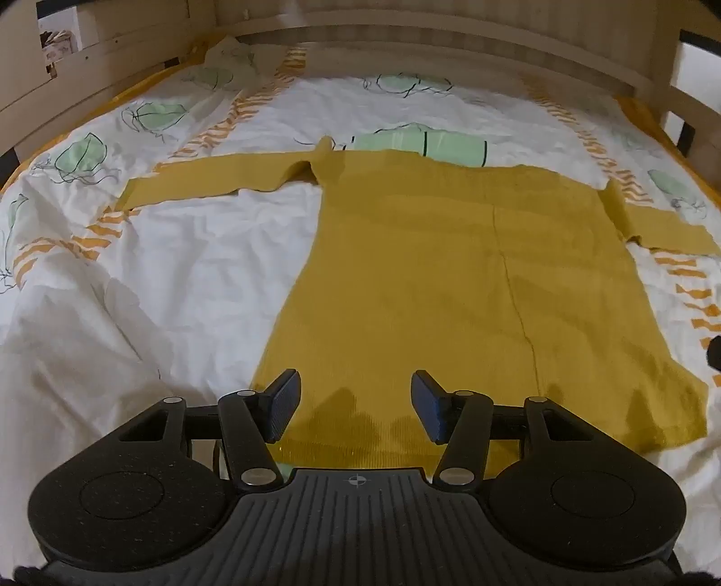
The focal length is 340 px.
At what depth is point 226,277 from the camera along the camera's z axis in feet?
0.99

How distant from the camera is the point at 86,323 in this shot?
19.3 cm

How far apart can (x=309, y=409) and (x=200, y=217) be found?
0.939ft

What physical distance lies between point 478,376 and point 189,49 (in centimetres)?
141.4

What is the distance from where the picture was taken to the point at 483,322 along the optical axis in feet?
0.84

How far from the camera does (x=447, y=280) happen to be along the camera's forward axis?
0.29m

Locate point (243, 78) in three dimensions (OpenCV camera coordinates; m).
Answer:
(-0.334, -0.661, 0.791)

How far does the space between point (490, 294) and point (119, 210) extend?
1.679 ft

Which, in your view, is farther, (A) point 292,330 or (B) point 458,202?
(B) point 458,202

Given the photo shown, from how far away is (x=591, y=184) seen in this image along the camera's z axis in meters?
0.44

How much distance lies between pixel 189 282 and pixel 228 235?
75mm

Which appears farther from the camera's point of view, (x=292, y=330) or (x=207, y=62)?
(x=207, y=62)

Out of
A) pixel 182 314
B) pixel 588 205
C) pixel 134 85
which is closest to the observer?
pixel 182 314

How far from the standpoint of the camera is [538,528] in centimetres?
4.2

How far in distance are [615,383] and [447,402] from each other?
0.20 meters

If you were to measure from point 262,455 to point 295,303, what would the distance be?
0.21 metres

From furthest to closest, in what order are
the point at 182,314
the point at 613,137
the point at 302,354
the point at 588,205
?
the point at 613,137, the point at 588,205, the point at 182,314, the point at 302,354

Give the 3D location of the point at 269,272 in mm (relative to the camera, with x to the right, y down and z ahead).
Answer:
(-80, -28, 306)

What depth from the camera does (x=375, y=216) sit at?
1.170 feet

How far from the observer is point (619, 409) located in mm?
185

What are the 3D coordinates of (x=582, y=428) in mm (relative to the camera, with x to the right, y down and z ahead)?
(61, 34, 71)

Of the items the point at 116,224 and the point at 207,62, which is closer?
the point at 116,224

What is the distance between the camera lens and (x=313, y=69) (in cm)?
91.5
